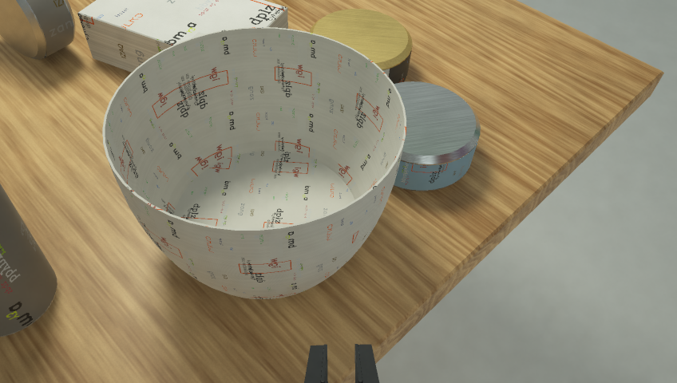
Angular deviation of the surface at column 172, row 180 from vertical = 22 degrees
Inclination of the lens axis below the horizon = 49 degrees
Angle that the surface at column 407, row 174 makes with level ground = 90 degrees
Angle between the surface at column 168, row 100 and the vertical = 6 degrees
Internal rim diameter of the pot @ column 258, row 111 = 154 millimeters
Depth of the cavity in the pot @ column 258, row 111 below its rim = 89 millimeters
